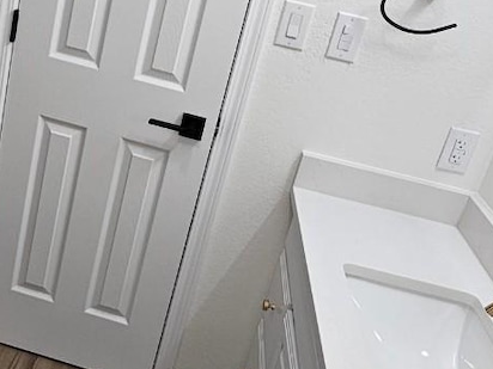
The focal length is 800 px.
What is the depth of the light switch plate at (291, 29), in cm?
215.2
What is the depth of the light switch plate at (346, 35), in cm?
214.3
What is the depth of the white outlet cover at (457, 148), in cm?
219.3
